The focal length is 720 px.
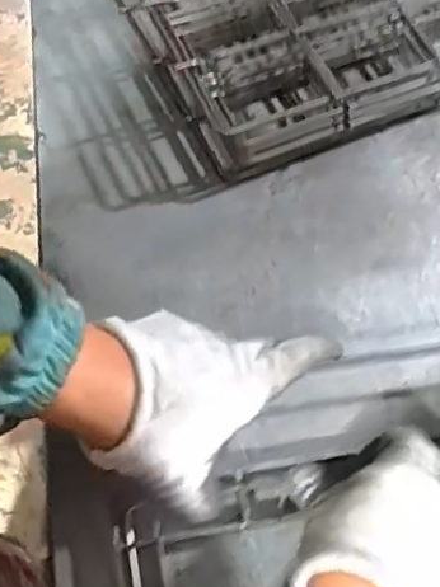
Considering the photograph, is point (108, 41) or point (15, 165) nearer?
point (108, 41)

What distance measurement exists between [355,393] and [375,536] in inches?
4.95

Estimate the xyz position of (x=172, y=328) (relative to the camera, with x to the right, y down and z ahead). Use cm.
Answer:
(-2.4, 1.7, 36.0)

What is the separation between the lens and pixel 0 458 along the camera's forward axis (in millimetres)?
1242

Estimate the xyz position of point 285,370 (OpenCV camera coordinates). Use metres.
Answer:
(0.032, 0.038, 0.363)

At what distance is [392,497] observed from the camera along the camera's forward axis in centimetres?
32.6

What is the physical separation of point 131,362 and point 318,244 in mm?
191

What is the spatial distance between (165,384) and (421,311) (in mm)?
203

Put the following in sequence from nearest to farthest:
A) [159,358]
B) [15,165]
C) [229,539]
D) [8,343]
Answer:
[8,343] < [159,358] < [229,539] < [15,165]

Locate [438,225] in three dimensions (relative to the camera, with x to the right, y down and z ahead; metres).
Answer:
(0.145, -0.046, 0.484)

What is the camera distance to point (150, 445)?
1.034 ft

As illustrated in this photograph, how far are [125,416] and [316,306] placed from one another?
7.10 inches

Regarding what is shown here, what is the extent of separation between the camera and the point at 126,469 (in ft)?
1.07

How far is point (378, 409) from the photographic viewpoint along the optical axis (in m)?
0.43

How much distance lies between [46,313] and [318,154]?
0.27m

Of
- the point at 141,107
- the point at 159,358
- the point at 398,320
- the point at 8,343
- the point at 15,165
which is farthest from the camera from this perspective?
the point at 15,165

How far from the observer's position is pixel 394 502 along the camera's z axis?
0.33 metres

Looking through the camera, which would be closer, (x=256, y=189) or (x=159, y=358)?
(x=159, y=358)

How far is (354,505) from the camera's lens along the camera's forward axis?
12.78 inches

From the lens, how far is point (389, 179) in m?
0.50

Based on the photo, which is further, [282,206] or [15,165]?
[15,165]

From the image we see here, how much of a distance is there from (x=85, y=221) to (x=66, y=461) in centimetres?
16.1

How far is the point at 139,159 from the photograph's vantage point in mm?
478
